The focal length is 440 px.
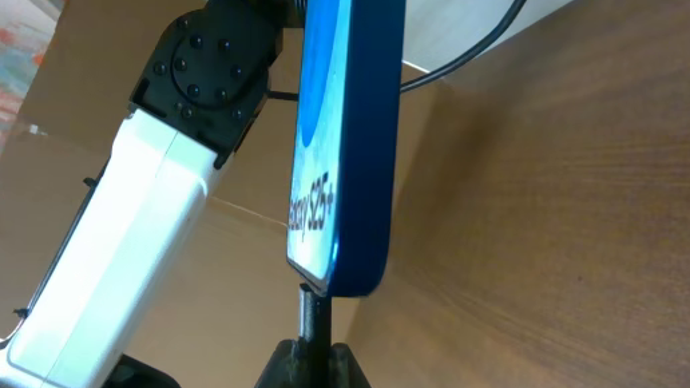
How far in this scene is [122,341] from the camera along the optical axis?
0.819ft

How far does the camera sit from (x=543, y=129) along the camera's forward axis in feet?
1.73

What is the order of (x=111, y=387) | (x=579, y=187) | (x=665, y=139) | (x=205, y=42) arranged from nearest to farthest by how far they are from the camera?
1. (x=205, y=42)
2. (x=111, y=387)
3. (x=665, y=139)
4. (x=579, y=187)

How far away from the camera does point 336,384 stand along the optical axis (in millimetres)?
71

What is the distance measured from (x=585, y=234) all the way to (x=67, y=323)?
41.3 centimetres

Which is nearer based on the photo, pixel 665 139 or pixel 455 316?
pixel 665 139

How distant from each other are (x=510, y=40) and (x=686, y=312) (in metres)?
0.52

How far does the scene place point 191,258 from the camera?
2.926 feet

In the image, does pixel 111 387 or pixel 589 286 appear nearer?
pixel 111 387

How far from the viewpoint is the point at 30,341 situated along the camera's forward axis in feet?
0.78

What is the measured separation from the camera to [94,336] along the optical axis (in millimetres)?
241

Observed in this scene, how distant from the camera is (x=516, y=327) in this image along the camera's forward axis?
44.2 centimetres

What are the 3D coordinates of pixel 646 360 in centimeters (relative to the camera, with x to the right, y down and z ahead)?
(20.9, 11.6, 30.7)

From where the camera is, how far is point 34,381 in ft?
0.78

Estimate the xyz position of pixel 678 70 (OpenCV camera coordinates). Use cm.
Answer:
(27.8, -10.3, 37.7)

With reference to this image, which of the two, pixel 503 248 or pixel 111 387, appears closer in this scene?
pixel 111 387

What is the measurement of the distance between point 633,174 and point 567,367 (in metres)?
0.17

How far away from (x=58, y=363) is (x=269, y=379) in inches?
9.30

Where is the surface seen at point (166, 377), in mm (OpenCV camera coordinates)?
(-138, 142, 324)

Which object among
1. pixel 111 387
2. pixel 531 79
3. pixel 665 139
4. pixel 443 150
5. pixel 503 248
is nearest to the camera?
pixel 111 387

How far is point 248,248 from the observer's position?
2.983 feet

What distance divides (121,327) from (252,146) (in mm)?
688

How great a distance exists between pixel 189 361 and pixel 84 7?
0.74m
